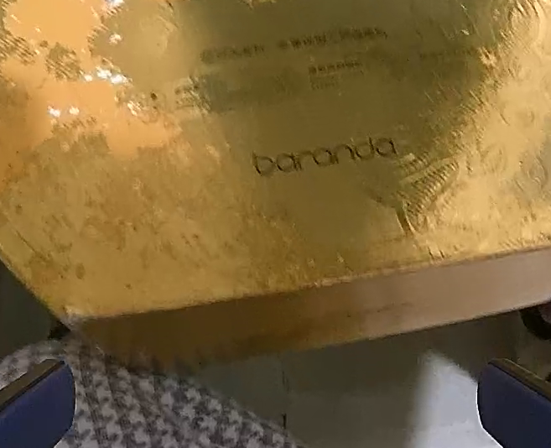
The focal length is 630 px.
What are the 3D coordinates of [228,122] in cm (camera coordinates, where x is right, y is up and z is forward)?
(-1.9, 4.1, 25.0)

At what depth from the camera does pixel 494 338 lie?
670 millimetres

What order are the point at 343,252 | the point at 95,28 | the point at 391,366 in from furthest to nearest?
the point at 391,366
the point at 95,28
the point at 343,252

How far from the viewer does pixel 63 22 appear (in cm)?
28.1

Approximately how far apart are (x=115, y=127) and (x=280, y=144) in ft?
0.234

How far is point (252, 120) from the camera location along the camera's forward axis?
0.817 ft

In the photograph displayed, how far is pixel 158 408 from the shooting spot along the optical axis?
0.967 feet

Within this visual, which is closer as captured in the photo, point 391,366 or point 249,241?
point 249,241

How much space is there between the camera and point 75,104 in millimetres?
262

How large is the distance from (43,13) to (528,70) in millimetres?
233

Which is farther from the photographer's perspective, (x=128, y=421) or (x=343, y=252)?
(x=128, y=421)

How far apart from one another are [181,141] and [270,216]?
5.0 cm

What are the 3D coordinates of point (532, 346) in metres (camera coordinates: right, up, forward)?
(0.274, -0.132, 0.617)

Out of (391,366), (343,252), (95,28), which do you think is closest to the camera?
(343,252)

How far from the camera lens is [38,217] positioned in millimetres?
244

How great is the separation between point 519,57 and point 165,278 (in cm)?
17.5

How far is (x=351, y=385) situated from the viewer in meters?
0.687

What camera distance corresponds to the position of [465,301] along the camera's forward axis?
268mm

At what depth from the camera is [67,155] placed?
0.253 meters

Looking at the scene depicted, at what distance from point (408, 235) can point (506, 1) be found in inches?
5.02

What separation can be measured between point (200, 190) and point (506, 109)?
0.129 metres

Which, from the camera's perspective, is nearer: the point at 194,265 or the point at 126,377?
the point at 194,265

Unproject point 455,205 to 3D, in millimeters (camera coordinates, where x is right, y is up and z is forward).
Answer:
(68, 7, 228)
